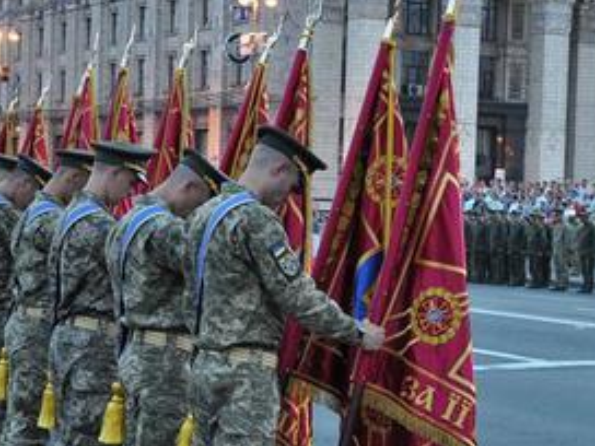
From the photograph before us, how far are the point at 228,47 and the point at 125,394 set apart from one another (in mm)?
52827

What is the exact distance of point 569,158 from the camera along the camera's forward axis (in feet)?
211

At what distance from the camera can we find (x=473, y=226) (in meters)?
34.9

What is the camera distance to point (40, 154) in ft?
39.7

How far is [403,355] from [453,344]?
0.21 meters

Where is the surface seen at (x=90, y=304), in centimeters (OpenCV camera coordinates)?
(-98, 39, 737)

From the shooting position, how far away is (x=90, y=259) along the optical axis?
7.39m

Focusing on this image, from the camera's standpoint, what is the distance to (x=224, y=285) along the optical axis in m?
6.02

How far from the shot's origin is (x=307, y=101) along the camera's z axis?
7902mm

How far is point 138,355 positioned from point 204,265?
74 cm

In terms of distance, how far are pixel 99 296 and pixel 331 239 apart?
1257mm

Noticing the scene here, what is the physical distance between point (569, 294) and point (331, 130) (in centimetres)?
2910

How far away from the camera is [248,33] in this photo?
181 ft

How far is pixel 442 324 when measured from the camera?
20.7 ft

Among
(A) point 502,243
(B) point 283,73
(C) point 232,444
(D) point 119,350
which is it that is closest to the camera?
(C) point 232,444

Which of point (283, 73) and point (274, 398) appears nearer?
point (274, 398)

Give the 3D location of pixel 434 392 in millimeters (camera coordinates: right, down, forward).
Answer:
(560, 695, 6287)

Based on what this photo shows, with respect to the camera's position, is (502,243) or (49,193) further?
(502,243)

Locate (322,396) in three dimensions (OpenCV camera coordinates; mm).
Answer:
(109, 755, 6687)

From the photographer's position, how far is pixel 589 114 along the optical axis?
64133 millimetres

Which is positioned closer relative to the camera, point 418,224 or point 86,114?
point 418,224

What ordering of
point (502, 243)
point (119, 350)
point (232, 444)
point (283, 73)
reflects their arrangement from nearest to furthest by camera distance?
point (232, 444)
point (119, 350)
point (502, 243)
point (283, 73)

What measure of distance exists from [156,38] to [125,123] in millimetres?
57152
